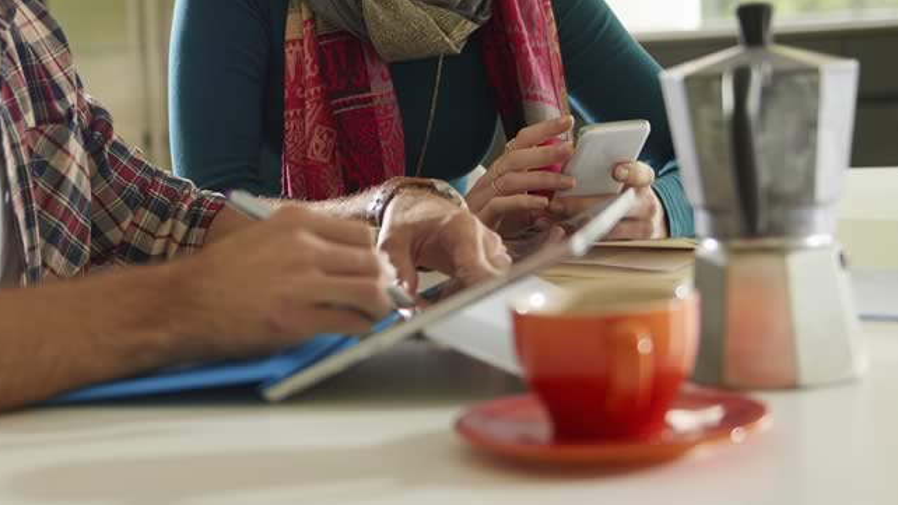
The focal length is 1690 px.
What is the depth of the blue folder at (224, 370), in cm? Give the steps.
Opposite edges: (54, 406), (361, 339)
Physical size ~ 18.8 cm
Apparent size = sqrt((361 - 54)**2 + (406 - 339)**2) = 314 px
Distance = focal length * physical size / apparent size = 1690 * 18.8 / 314 = 101.2 cm
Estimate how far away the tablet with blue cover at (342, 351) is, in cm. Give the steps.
Opposite edges: (49, 402), (631, 194)
Physical size ~ 36.6 cm
Apparent size = sqrt((631 - 49)**2 + (402 - 194)**2) = 618 px
Distance = focal length * physical size / apparent size = 1690 * 36.6 / 618 = 100.1 cm
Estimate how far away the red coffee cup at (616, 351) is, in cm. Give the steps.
Opposite edges: (513, 337), (697, 337)
Physical size ~ 8.8 cm
Apparent size = 697 - 513 = 184 px
Distance = focal length * physical size / apparent size = 1690 * 8.8 / 184 = 80.8 cm
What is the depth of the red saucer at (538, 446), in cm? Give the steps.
Opposite edges: (456, 432), (766, 418)
Physical size ~ 15.4 cm
Apparent size = sqrt((766 - 456)**2 + (432 - 418)**2) = 310 px
Distance = focal length * physical size / apparent size = 1690 * 15.4 / 310 = 84.0 cm
